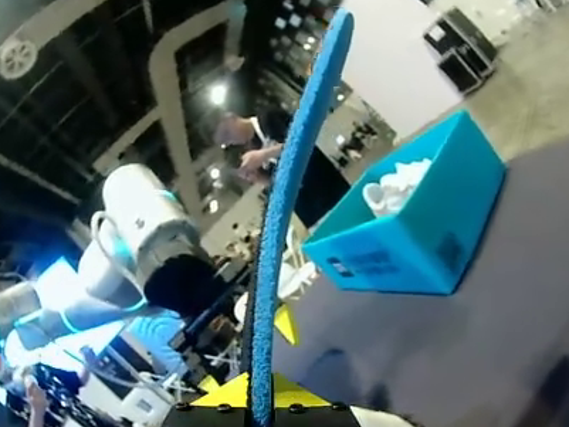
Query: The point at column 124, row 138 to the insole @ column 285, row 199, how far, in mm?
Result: Best guess: 6549 millimeters.
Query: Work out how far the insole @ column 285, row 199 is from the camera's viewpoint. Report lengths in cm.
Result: I'd estimate 8.7 centimeters.
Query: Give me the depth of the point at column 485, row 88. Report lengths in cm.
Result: 394.6 centimeters.
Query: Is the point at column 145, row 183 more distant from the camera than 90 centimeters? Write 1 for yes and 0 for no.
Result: 0
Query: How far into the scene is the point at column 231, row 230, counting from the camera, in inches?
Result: I'd say 285.0 inches.
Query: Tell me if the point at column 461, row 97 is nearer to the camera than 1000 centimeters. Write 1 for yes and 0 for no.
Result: 1
